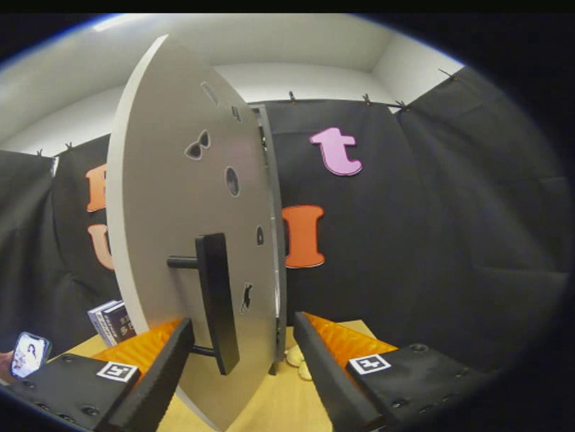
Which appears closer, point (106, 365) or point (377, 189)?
point (106, 365)

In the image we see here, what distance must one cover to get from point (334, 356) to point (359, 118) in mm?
1011

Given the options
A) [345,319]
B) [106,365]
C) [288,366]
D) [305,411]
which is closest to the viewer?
[106,365]

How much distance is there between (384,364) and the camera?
2.87 inches

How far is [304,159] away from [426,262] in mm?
669

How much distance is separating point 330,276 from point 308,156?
19.58 inches

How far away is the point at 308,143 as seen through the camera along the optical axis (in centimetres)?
84.1

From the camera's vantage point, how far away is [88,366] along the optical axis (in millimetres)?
46

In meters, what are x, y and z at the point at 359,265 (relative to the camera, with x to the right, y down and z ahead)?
(0.270, 0.195, 0.806)

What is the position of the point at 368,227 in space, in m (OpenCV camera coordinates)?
(0.300, 0.041, 0.823)

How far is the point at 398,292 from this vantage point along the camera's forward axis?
804mm

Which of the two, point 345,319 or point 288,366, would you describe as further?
point 345,319

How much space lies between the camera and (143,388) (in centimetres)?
5.1

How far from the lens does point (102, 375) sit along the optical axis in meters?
0.04

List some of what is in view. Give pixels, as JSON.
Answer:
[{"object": "wooden table", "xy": [275, 409]}, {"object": "phone", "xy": [30, 354]}, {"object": "pale grey cabinet door", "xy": [168, 210]}]

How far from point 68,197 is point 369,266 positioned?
1501 millimetres

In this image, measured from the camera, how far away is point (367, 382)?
0.06m

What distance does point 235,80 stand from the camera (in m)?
1.17
